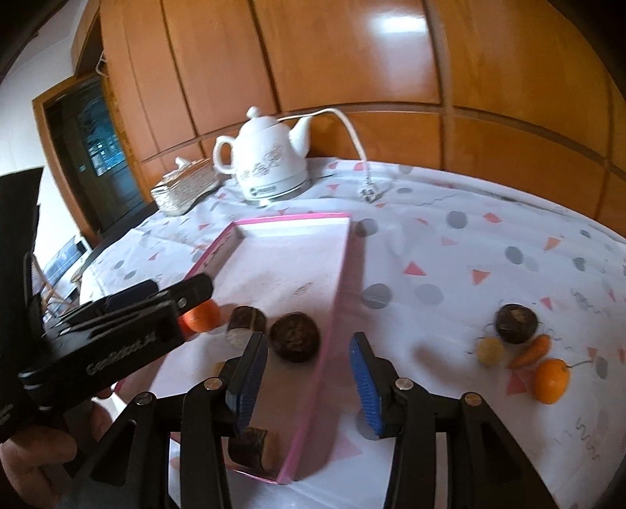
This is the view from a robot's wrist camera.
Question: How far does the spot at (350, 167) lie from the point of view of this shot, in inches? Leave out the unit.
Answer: 17.7

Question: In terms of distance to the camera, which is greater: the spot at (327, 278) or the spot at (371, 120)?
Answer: spot at (371, 120)

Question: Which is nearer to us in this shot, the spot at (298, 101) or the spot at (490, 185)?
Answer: spot at (490, 185)

